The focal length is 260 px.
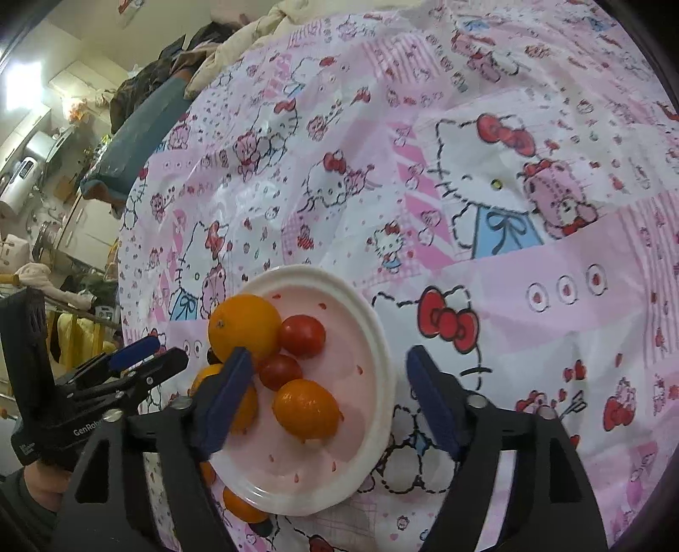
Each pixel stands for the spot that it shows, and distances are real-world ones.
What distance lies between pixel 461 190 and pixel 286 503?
0.840 ft

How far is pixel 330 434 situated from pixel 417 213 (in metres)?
0.171

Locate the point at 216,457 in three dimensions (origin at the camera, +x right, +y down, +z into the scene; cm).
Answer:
(-9.9, 15.4, 17.8)

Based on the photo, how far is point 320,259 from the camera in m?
0.213

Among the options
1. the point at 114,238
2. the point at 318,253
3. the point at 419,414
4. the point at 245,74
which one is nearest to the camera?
the point at 419,414

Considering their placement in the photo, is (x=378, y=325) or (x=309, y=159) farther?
(x=309, y=159)

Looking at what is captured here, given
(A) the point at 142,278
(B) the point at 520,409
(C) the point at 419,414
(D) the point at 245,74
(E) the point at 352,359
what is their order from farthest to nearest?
(D) the point at 245,74 > (A) the point at 142,278 > (E) the point at 352,359 > (C) the point at 419,414 > (B) the point at 520,409

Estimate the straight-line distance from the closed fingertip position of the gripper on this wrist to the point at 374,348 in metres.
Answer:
0.034

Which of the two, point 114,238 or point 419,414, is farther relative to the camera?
point 114,238

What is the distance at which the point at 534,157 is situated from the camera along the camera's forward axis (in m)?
0.129

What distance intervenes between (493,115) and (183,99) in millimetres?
721

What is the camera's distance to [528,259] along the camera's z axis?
0.124 meters

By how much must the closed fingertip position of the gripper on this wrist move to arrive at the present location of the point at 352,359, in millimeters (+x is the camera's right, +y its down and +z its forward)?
(15, 16, 44)

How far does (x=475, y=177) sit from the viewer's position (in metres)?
0.160

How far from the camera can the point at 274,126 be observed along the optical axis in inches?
11.45

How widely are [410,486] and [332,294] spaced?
142 mm

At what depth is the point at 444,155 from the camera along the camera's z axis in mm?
181

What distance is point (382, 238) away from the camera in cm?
18.6

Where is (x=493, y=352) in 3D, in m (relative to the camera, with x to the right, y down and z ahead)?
(0.091, 0.038, 0.120)

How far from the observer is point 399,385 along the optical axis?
0.480ft

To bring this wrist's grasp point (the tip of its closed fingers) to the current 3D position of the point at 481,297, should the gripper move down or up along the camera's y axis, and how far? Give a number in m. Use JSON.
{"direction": "up", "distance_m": 0.028}

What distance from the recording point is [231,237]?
0.272 m

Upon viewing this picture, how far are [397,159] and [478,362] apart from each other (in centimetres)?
17.4

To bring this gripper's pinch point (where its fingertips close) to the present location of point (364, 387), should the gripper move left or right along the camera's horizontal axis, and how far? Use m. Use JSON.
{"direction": "right", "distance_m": 0.022}

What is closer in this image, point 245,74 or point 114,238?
point 245,74

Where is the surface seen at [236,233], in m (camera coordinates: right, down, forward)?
(-0.101, -0.054, 0.270)

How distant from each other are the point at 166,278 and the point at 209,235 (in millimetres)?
88
